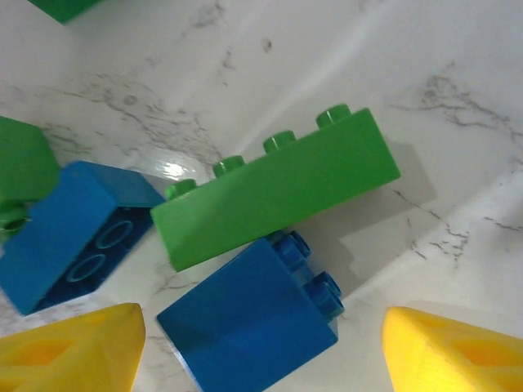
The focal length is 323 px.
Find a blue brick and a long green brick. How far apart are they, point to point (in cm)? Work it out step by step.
Blue brick: at (248, 319), depth ~ 8.3 cm
Long green brick: at (278, 192), depth ~ 8.2 cm
Difference in the image plane ~ 3.3 cm
Depth difference = 8.3 - 8.2 = 0.1 cm
Distance = sqrt(difference in the image plane**2 + depth difference**2) = sqrt(3.3**2 + 0.1**2) = 3.3 cm
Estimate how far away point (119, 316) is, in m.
0.081
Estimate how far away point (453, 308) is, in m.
0.101
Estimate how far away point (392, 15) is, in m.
0.107
